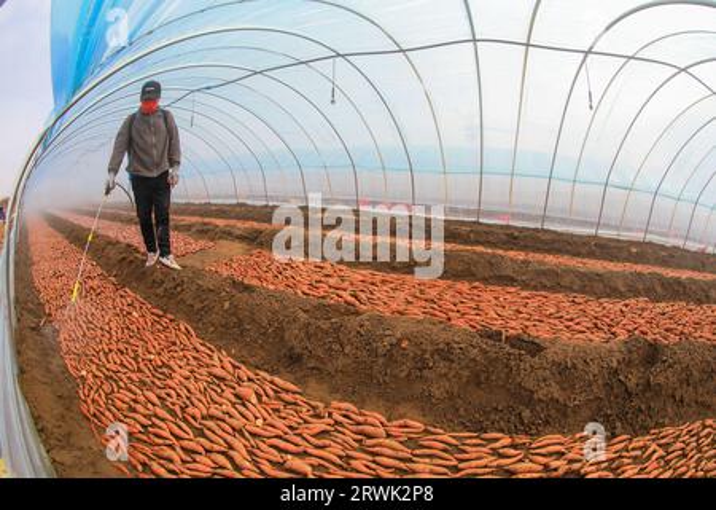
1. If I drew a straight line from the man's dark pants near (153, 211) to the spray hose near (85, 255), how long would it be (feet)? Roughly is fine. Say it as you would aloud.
three feet
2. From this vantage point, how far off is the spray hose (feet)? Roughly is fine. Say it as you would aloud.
fifteen feet
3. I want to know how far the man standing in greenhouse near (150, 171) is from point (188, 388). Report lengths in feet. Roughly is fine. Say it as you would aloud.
seven feet
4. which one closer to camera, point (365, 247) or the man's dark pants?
the man's dark pants
